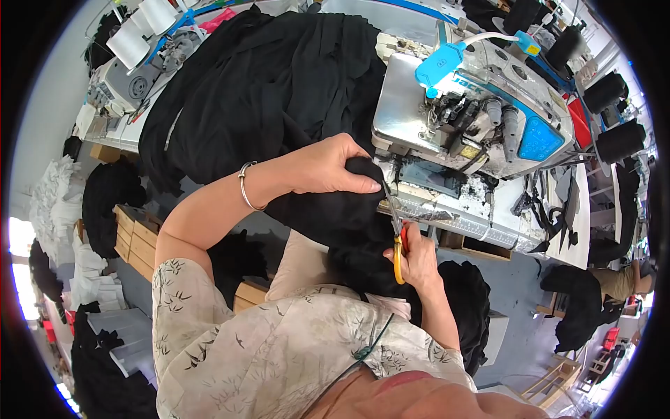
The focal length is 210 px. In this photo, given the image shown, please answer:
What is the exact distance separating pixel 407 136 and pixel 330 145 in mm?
156

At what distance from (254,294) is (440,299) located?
1.871 ft

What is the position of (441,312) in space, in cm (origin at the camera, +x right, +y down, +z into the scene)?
(18.7, 18.0, 32.2)

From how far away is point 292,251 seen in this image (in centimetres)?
53.6

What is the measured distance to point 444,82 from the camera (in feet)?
0.747

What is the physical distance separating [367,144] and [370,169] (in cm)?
18.8

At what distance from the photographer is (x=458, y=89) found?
0.226 metres

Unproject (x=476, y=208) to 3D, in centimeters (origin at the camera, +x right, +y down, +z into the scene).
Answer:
(29.6, -1.0, 38.9)

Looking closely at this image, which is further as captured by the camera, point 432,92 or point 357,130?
point 357,130

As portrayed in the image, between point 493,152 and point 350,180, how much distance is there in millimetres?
307

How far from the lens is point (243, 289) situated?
2.112ft

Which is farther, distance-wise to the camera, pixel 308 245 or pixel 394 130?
pixel 308 245

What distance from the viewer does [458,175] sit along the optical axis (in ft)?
1.291

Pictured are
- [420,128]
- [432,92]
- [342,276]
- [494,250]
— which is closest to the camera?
[432,92]

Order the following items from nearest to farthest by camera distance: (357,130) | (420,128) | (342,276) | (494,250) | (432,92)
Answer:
1. (432,92)
2. (420,128)
3. (357,130)
4. (342,276)
5. (494,250)

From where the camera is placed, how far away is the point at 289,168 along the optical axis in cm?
21.8

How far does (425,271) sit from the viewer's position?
317 millimetres

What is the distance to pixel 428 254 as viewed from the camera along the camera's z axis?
0.314m

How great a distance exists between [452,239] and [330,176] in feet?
2.879

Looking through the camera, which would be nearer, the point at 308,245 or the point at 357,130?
the point at 357,130

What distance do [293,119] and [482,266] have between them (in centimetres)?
139.9

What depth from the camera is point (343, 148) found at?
8.98 inches

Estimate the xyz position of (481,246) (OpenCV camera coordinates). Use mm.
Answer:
(637, 147, 786)
